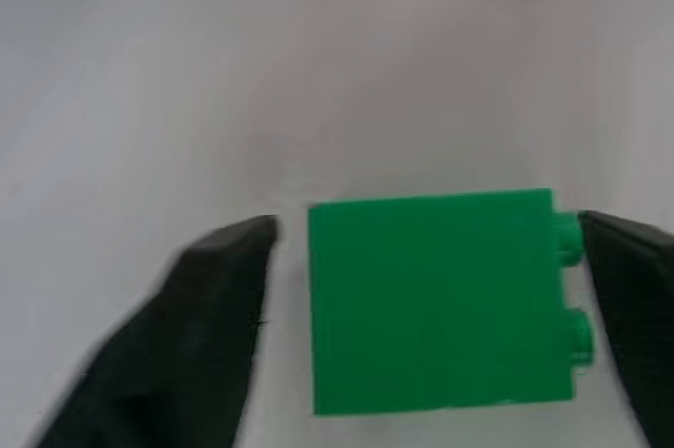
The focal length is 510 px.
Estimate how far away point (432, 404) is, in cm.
7.7
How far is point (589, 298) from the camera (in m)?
0.091
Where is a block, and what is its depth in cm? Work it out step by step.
Position in the image: (438, 303)
Endpoints: (311, 311), (563, 294)
Span in the image = √((563 - 311)² + (311 - 294)²) = 253 px
Real span ≈ 3.9 cm
Depth = focal length · real span / span in the image = 510 · 3.9 / 253 = 7.9 cm
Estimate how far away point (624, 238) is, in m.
0.084
